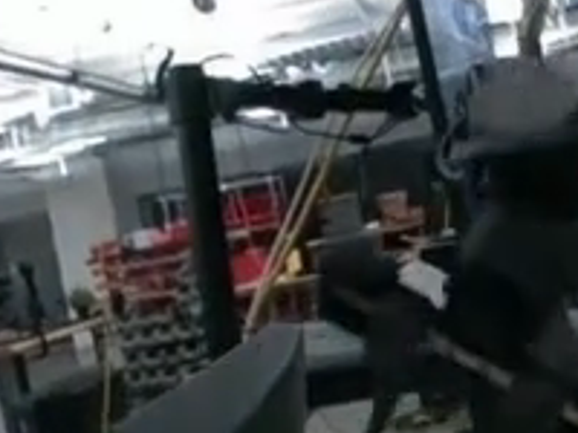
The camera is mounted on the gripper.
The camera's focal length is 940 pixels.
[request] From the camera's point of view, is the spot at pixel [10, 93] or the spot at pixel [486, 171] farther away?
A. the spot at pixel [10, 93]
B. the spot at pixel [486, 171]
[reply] A
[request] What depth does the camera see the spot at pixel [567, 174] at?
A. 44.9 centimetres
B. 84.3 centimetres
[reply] A
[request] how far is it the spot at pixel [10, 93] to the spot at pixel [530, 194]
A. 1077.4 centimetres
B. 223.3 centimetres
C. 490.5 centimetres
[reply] C
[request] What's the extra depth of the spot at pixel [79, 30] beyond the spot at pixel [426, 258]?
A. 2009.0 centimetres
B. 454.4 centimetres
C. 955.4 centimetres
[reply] B
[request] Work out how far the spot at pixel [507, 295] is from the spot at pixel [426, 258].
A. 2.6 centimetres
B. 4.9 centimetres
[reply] B
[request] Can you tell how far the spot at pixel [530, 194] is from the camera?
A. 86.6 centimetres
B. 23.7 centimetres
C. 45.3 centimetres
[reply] C
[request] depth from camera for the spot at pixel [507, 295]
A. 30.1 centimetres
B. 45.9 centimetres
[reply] B
